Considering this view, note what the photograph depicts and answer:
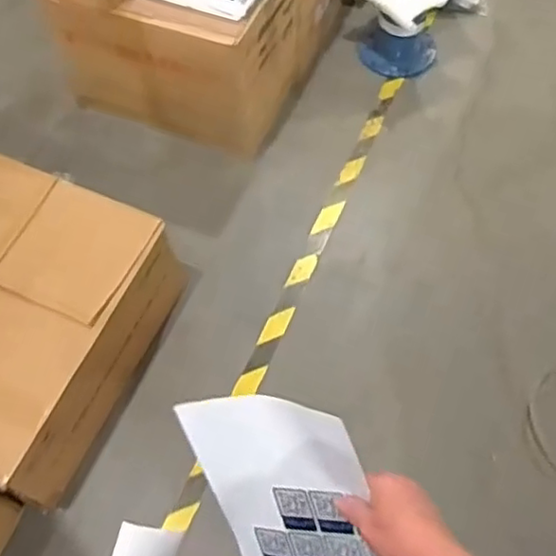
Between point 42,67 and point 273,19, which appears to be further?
point 42,67

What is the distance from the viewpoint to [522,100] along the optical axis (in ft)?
6.706

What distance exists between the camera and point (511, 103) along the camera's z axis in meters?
2.049

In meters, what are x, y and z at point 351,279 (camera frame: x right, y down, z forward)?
(0.179, 0.002, 1.584)

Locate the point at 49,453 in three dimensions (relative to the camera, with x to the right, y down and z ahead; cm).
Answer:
(-42.9, 32.7, 120.0)

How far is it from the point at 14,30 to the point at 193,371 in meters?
1.217

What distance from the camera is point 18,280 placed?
1271 millimetres

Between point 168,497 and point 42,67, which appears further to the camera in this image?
point 42,67

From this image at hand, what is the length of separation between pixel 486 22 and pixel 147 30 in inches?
48.16

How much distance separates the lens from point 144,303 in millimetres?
1354

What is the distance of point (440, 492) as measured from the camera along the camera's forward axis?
1438mm

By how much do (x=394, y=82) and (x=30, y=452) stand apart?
1431mm

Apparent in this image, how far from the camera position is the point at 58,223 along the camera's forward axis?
1.325m

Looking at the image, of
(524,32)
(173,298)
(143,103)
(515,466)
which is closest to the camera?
(515,466)

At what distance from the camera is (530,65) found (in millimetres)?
2060

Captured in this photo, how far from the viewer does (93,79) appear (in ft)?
5.842

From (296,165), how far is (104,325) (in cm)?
73.6

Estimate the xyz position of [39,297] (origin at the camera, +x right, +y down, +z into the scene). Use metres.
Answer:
(-0.474, 0.039, 1.243)

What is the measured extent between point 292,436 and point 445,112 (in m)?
1.479

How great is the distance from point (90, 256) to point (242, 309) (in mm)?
418

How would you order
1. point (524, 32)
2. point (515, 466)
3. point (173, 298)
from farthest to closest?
point (524, 32)
point (173, 298)
point (515, 466)

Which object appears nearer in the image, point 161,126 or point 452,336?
point 452,336

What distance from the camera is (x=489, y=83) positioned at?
2.060 metres
